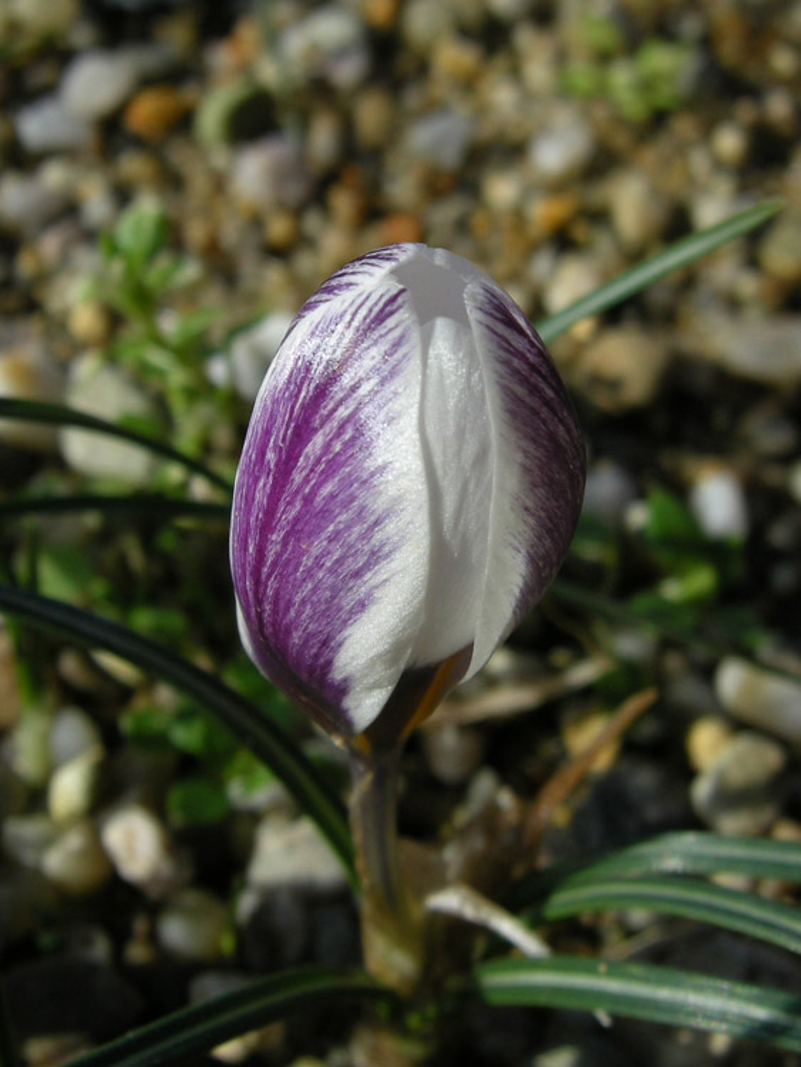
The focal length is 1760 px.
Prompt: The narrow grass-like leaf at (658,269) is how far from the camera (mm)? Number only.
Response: 130

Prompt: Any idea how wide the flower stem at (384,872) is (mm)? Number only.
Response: 3

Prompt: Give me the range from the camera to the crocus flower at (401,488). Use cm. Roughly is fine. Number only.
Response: 9

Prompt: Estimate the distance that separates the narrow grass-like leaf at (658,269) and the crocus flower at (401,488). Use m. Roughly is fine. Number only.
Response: 0.04

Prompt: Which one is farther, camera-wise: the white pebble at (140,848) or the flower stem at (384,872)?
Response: white pebble

